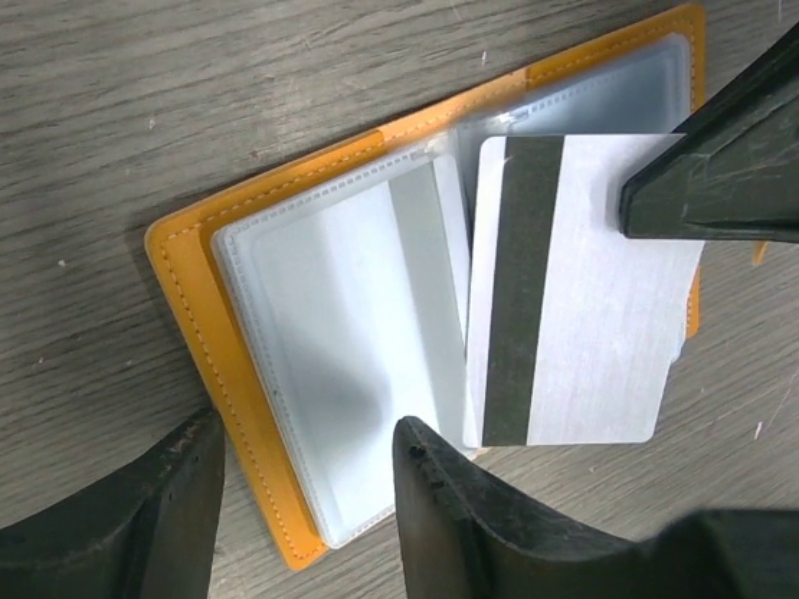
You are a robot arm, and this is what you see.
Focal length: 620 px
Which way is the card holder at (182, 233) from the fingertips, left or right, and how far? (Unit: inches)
Left: 1.0 inches
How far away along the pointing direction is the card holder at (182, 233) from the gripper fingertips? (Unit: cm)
~1.6 centimeters
